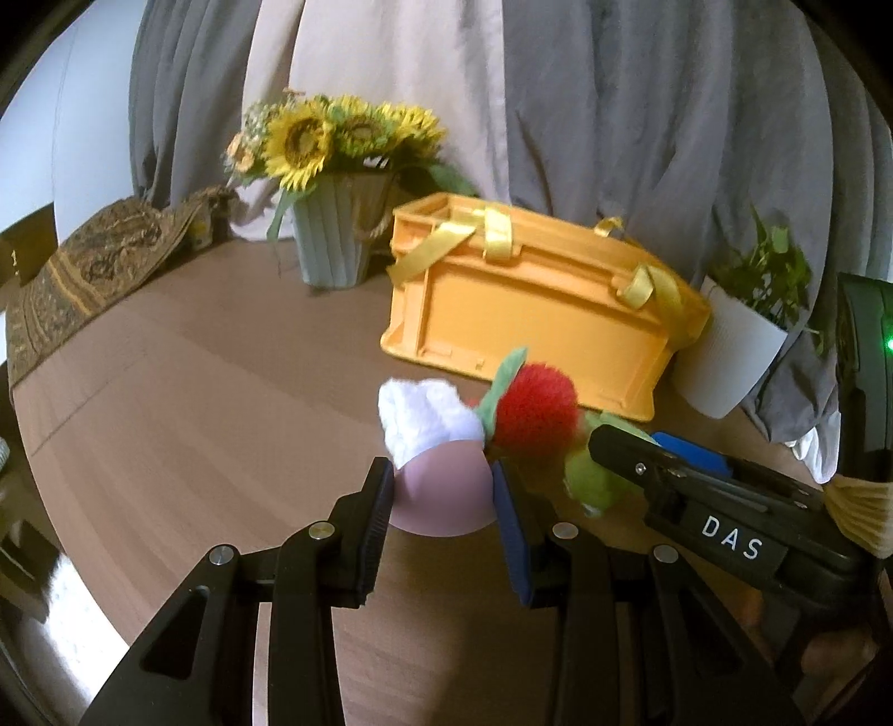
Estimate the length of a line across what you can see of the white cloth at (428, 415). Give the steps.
True size ≈ 5.8 cm
Edge pixels: (383, 427), (466, 406)
Apparent size = √((466 − 383)² + (427 − 406)²) = 86 px
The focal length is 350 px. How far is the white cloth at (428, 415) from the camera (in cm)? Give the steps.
Distance = focal length × true size ÷ apparent size = 350 × 5.8 ÷ 86 = 23.6 cm
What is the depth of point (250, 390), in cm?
27.2
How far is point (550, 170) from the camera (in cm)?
40.7
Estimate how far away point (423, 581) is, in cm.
17.4
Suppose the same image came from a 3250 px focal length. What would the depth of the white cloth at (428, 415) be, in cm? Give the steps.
Distance = focal length × true size ÷ apparent size = 3250 × 5.8 ÷ 86 = 219.2 cm
